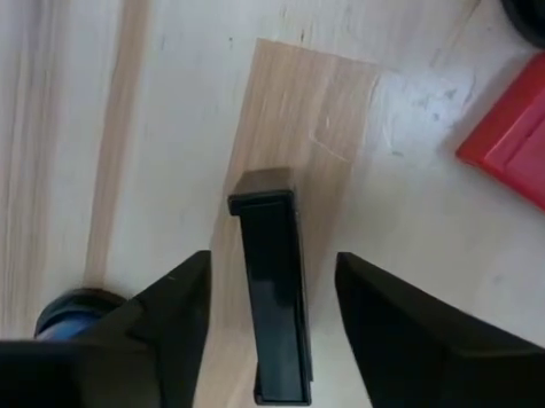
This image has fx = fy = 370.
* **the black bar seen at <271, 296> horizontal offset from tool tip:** 0.003 m to the left
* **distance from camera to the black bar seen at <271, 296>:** 0.087 m
